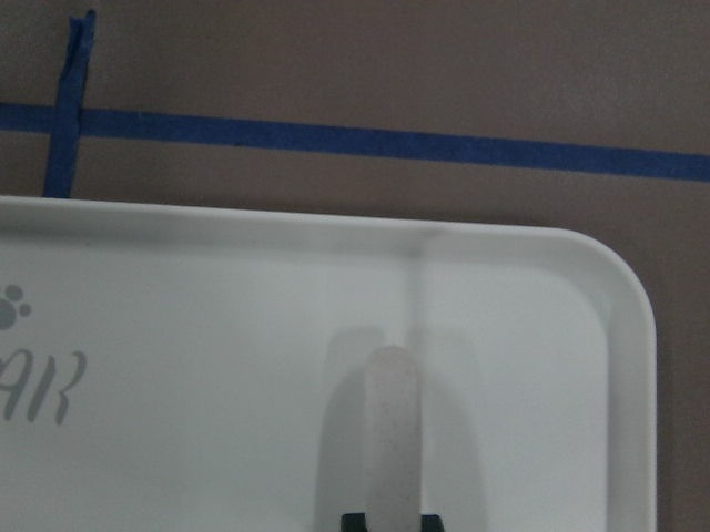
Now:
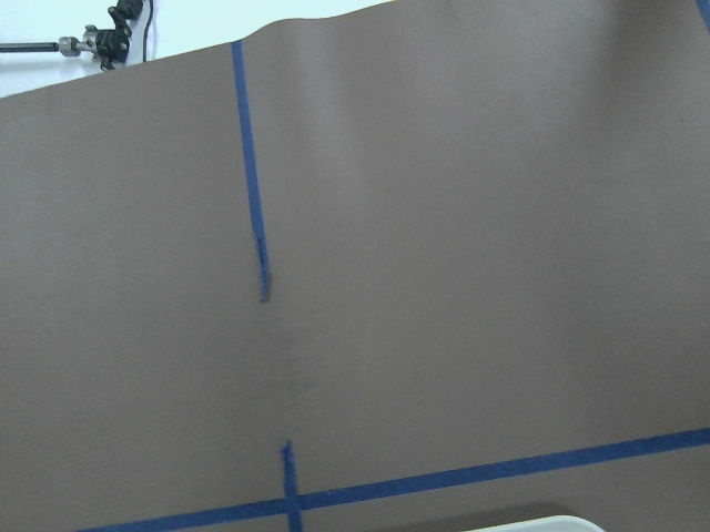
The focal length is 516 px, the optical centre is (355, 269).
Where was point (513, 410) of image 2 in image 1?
[524, 58]
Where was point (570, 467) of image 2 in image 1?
[597, 173]
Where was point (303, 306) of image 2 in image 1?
out of view
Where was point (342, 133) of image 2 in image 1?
out of view
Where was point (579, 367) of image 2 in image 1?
[662, 18]
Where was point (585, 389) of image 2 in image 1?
[661, 55]
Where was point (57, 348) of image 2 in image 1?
out of view
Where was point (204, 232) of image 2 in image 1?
out of view
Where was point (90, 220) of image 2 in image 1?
out of view
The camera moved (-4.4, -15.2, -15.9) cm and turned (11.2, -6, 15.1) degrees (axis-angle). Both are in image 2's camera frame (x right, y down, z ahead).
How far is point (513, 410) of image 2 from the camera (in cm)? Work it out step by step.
Same point in image 1: (524, 58)
Lens distortion: small
With the camera's turn undone = (524, 58) rotated by (-11.2, 6, -15.1) degrees = (525, 121)
Parallax in y = 121 - 410 = -289 px
Pixels from centre = 121 - 269 = -148 px
Depth = (focal length * move down - pixels from centre * move ahead) / parallax = (516 * (-15.2) - (-148) * (-15.9)) / (-289) = (-7843.2 - 2353.2) / (-289) = -10196.4 / (-289) = 35.3 cm
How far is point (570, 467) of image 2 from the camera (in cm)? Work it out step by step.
Same point in image 1: (597, 173)
Lens distortion: small
With the camera's turn undone = (597, 173) rotated by (-11.2, 6, -15.1) degrees = (636, 204)
Parallax in y = 204 - 467 = -263 px
Pixels from centre = 204 - 269 = -65 px
Depth = (focal length * move down - pixels from centre * move ahead) / parallax = (516 * (-15.2) - (-65) * (-15.9)) / (-263) = (-7843.2 - 1033.5) / (-263) = -8876.7 / (-263) = 33.8 cm
